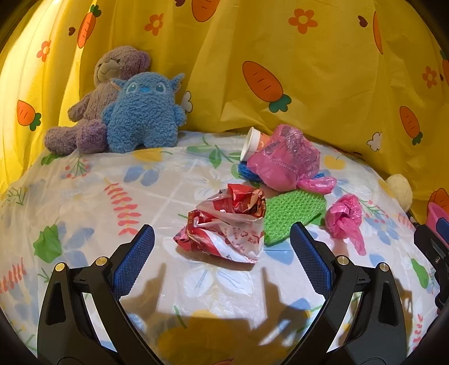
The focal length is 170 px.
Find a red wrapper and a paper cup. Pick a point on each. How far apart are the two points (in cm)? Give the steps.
Red wrapper: at (225, 226), depth: about 14.4 cm
Paper cup: at (256, 141), depth: about 30.3 cm
Gap across the image: about 12.4 cm
Depth gap = 30.3 - 14.4 = 15.9 cm
Straight-line distance = sqrt(gap across the image^2 + depth gap^2) = sqrt(12.4^2 + 15.9^2) = 20.2 cm
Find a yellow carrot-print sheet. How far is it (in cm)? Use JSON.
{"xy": [236, 63], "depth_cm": 34.9}
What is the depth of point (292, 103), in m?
0.408
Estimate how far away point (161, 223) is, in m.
0.203
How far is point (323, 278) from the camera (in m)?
0.061
